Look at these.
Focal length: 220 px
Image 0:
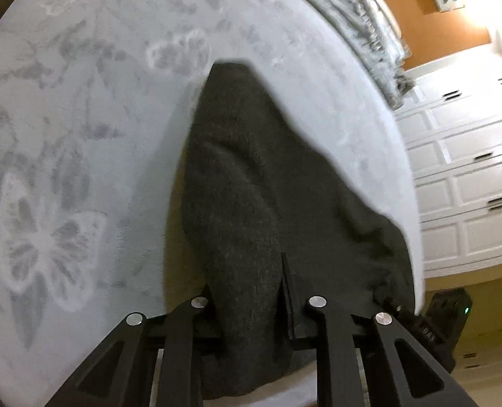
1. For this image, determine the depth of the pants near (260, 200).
4.6 inches.
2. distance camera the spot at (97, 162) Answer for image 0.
3.7 inches.
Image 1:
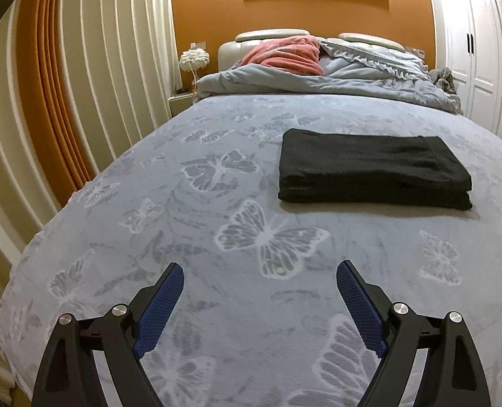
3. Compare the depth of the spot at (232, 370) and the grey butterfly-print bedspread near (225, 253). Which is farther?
The grey butterfly-print bedspread near (225, 253).
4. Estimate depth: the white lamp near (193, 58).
65.2 inches.
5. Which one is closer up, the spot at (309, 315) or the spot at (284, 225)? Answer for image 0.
The spot at (309, 315).
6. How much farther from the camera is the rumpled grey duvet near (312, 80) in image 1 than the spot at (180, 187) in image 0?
33.2 inches.
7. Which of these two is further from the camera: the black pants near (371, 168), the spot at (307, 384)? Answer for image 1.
The black pants near (371, 168).
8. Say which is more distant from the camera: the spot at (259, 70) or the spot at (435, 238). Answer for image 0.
The spot at (435, 238).
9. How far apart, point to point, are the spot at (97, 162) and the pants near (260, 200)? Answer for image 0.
3.7 inches.
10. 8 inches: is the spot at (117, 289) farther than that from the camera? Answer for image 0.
No.
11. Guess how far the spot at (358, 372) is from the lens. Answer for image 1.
4.1 inches.
